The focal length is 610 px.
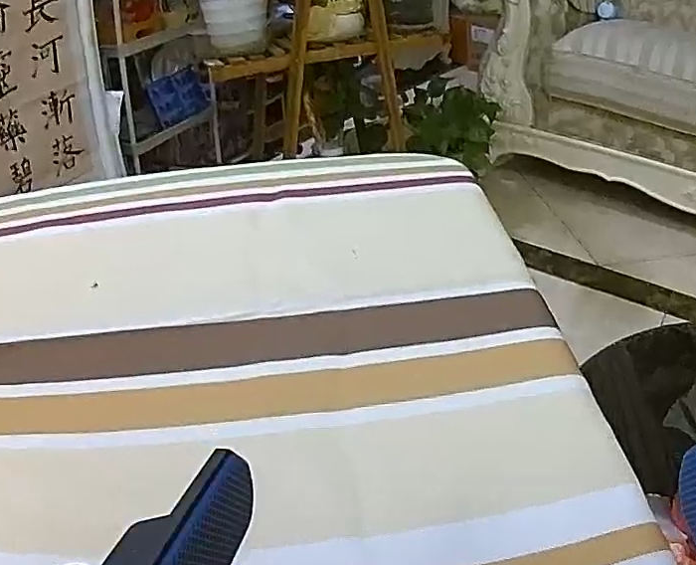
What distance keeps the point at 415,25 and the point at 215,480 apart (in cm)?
140.1

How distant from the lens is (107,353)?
0.277 meters

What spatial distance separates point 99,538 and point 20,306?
171mm

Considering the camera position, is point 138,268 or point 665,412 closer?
point 138,268

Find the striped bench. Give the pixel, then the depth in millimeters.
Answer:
(139, 422), 240 millimeters

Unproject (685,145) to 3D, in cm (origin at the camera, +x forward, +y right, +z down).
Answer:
(136.9, 85.5, -36.3)

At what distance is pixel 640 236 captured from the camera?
1.487 meters

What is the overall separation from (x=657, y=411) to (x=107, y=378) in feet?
1.138

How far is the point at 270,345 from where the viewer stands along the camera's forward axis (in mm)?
274

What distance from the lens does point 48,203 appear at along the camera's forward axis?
0.416 meters

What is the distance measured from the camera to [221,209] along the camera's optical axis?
1.259 feet

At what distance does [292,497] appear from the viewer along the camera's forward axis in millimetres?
207

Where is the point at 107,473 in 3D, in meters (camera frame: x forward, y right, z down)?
(0.218, -0.097, 0.073)

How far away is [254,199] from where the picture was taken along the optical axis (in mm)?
393

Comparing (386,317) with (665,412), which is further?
(665,412)

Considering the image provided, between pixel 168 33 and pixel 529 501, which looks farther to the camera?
pixel 168 33

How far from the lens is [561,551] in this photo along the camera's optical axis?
177 mm

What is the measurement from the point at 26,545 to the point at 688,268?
5.003 feet
